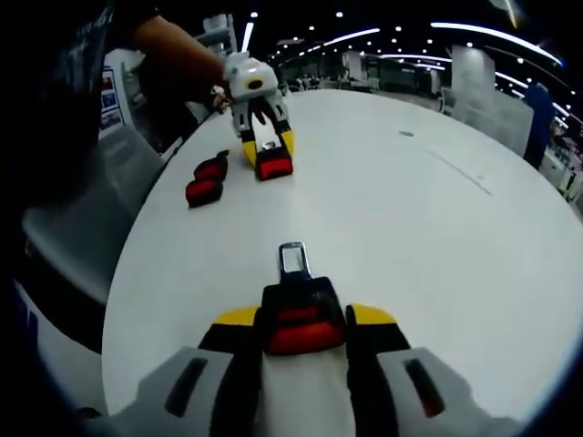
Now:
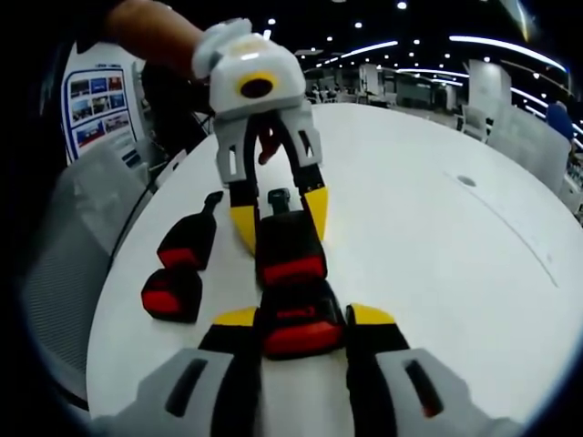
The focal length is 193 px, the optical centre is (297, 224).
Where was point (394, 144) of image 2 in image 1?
[355, 116]
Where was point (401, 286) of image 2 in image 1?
[336, 174]
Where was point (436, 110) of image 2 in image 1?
[421, 94]
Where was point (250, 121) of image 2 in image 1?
[250, 102]
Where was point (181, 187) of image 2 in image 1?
[193, 154]
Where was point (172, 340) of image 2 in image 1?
[203, 214]
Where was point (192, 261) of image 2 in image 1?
[217, 174]
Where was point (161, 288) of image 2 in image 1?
[201, 181]
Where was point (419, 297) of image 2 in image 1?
[347, 178]
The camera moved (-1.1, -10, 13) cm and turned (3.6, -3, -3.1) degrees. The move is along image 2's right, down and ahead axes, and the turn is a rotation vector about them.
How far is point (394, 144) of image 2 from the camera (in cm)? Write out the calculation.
In image 1: (355, 116)
Lens distortion: too large to triangulate
Estimated depth ≈ 40.5 cm
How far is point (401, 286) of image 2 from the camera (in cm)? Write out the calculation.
In image 1: (336, 174)
Lens distortion: too large to triangulate
Estimated depth ≈ 13.3 cm
